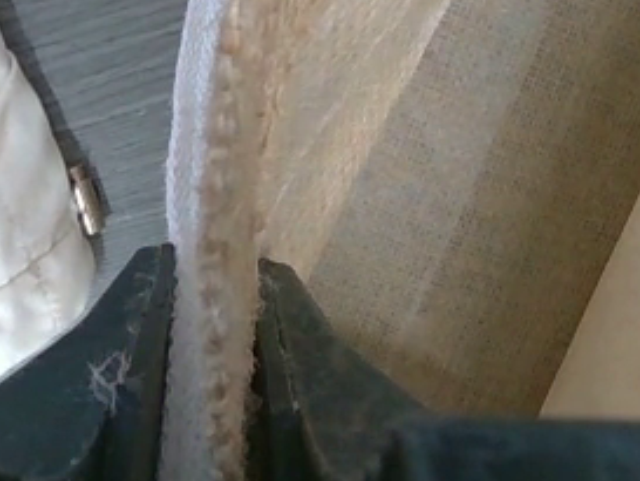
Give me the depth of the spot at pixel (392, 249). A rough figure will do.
13in from the camera.
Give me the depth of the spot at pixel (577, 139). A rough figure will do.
12in from the camera.
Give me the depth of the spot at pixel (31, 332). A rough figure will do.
11in from the camera.
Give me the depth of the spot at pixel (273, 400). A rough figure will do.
4in from the camera.
